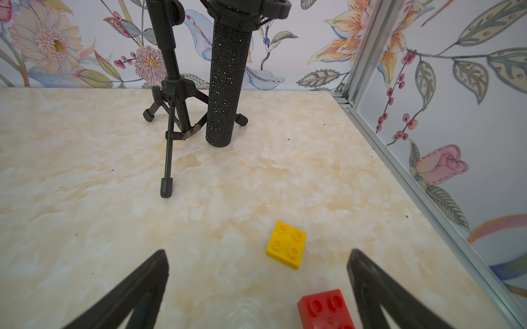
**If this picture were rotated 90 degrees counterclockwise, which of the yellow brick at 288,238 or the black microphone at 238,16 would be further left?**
the black microphone

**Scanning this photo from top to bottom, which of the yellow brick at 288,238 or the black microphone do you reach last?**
the yellow brick

